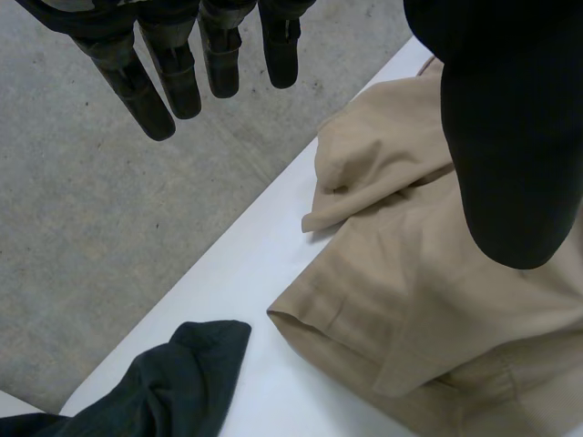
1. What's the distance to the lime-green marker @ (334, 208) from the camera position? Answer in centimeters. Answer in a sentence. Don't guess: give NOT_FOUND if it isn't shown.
NOT_FOUND
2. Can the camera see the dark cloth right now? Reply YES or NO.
YES
